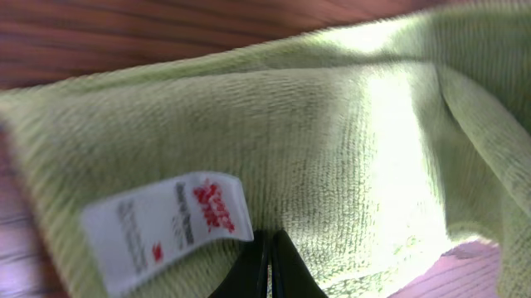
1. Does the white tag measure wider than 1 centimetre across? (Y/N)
Y
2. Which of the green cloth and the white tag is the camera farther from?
The green cloth
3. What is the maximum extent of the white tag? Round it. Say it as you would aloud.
Five centimetres
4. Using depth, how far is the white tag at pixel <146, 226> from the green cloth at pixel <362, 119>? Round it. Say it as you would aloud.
Nine centimetres
